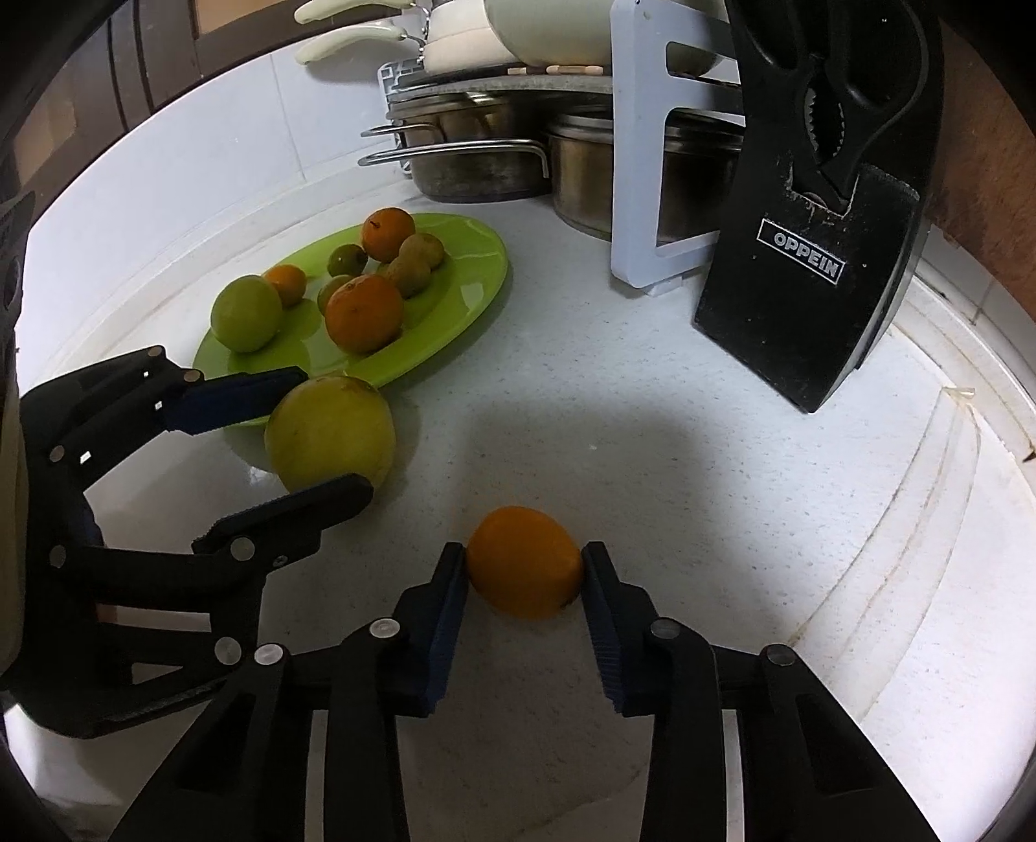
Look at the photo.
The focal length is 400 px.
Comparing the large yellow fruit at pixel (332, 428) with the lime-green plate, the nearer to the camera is the large yellow fruit.
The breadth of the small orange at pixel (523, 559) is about 3.5 cm.
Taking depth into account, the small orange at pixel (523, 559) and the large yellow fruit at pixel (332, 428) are 7.3 cm apart.
